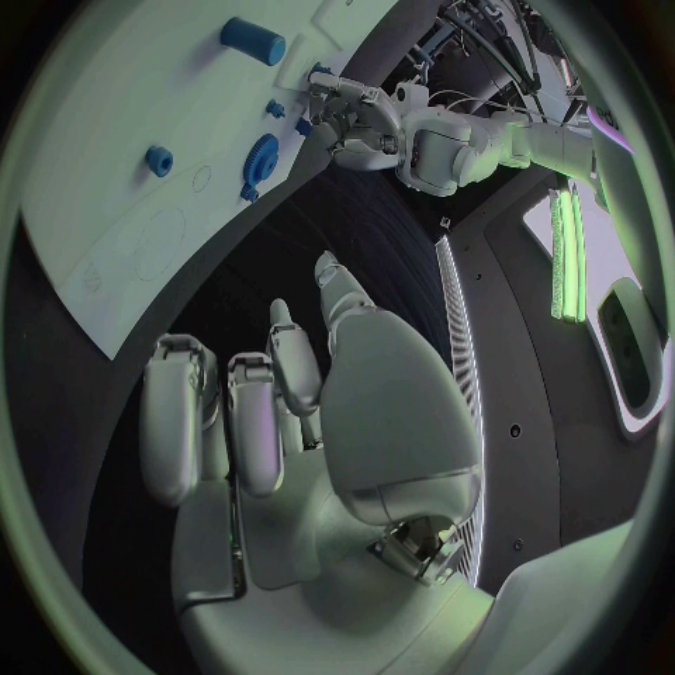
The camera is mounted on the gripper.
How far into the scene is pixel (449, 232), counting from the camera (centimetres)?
about 248.8 cm
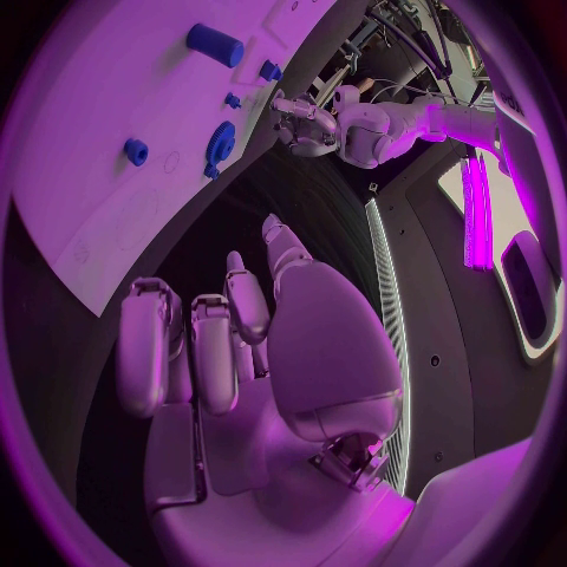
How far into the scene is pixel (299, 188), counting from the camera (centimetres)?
about 132.7 cm
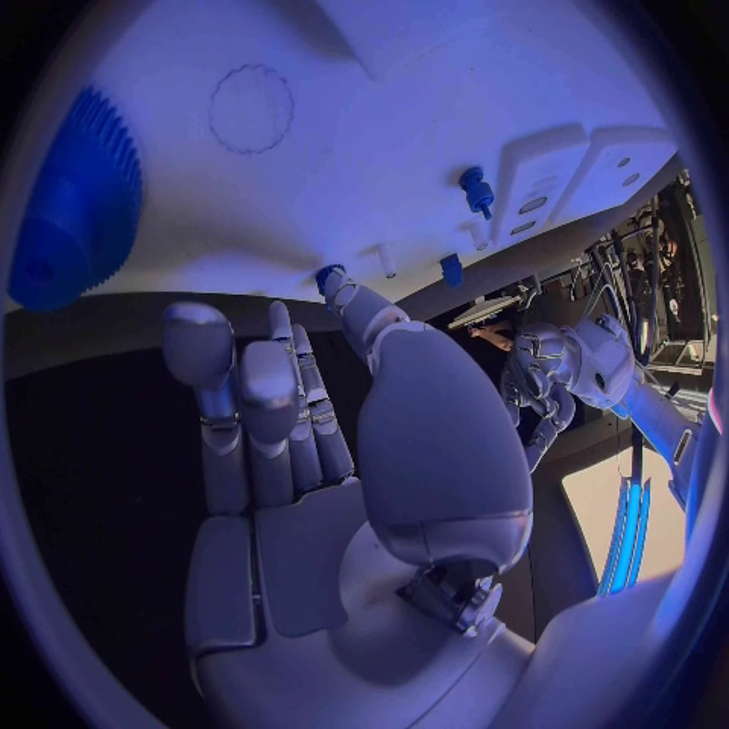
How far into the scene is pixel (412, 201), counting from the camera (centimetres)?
about 9.4 cm
